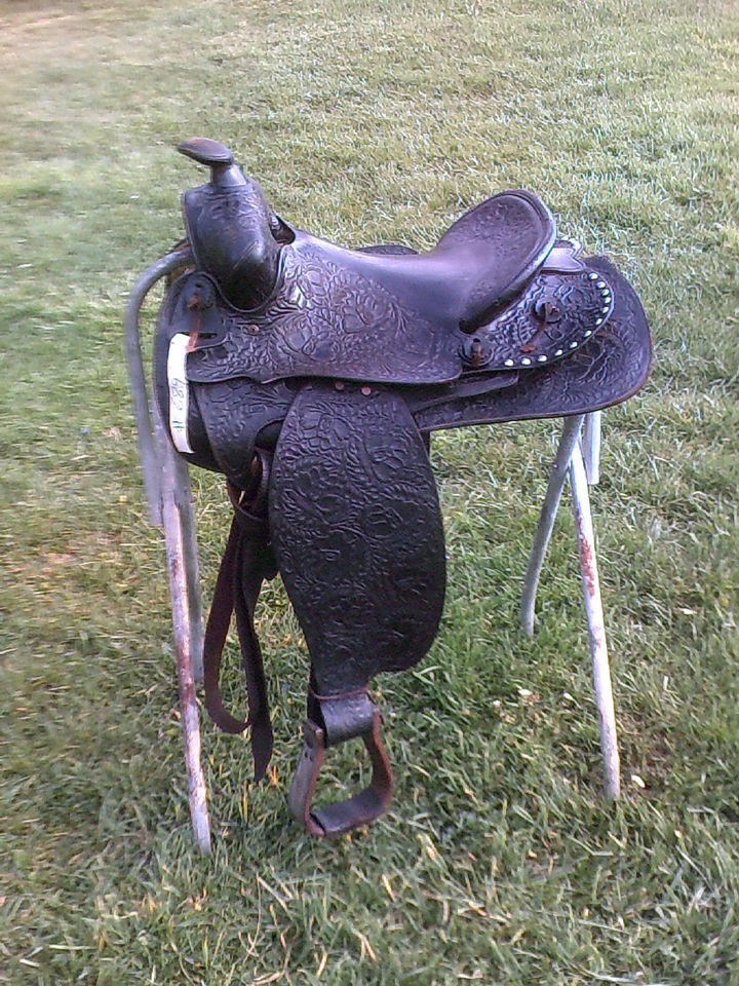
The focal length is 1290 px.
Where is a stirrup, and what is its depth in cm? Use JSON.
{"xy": [351, 805], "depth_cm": 183.5}
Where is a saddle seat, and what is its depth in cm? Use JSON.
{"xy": [344, 286], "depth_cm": 169.2}
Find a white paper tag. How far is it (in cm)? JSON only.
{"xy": [179, 391], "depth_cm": 161.7}
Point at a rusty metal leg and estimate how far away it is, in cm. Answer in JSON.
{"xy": [182, 629], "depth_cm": 179.0}
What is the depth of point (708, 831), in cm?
188.7
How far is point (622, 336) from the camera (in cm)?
180.3
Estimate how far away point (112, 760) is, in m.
2.051
